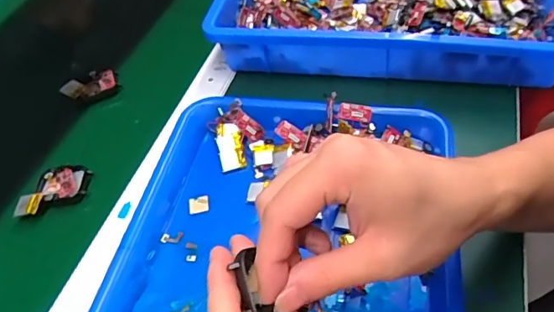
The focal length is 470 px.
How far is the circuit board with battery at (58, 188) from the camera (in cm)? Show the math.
Edges: (18, 201), (92, 176)
True size ≈ 7.0 cm
Apparent size = sqrt((92 - 18)^2 + (201 - 176)^2) = 78 px
Distance from the camera = focal length * true size / apparent size = 470 * 7.0 / 78 = 42.2 cm
